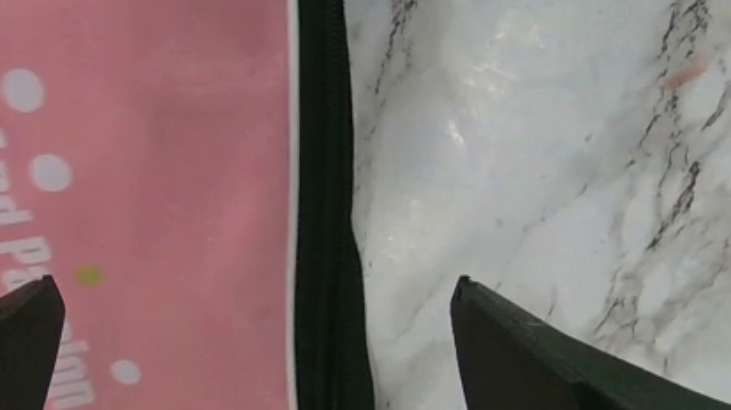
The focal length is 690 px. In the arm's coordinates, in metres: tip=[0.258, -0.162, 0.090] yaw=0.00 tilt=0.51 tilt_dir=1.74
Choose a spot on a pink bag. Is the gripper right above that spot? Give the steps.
Pink bag: pixel (122, 134)
Where the gripper would land: (280, 207)
Offset right in the image ~ -0.044 m
Offset up in the image ~ 0.022 m
Image right, in the arm's axes = (cos(yaw), sin(yaw)) = (cos(0.00), sin(0.00)) = (1.000, 0.000)
Image up, in the arm's axes = (-sin(yaw), cos(yaw)) = (0.000, 1.000)
Move = offset right * image right + offset up * image up = -0.044 * (1.000, 0.000) + 0.022 * (0.000, 1.000) = (-0.044, 0.022) m
Target = tip + move = (0.258, -0.162) + (-0.044, 0.022) = (0.214, -0.140) m
Length of the move = sqrt((-0.044)**2 + 0.022**2) = 0.049 m
Lined up (within 0.02 m)? 0.049 >= 0.02, so no
